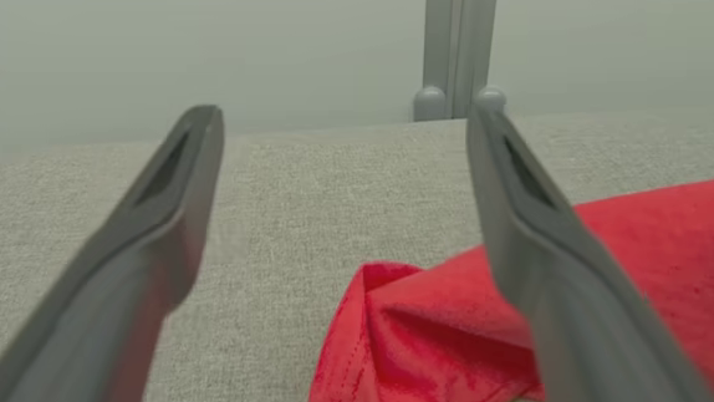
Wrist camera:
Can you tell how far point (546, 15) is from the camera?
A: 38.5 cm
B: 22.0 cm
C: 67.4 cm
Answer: C
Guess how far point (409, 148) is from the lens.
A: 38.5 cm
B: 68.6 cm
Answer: A
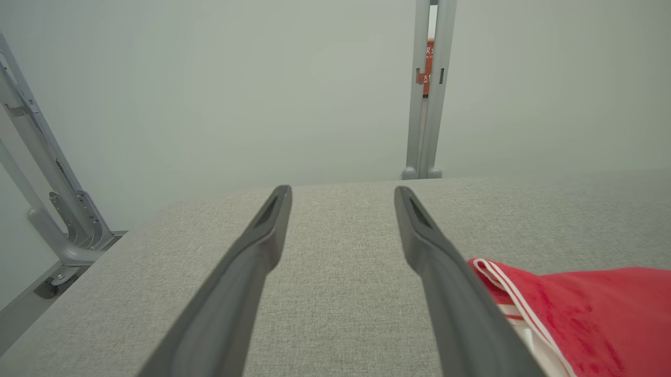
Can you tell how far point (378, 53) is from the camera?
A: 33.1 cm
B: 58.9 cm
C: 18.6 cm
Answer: B
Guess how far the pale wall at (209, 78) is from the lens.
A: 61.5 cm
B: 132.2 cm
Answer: A
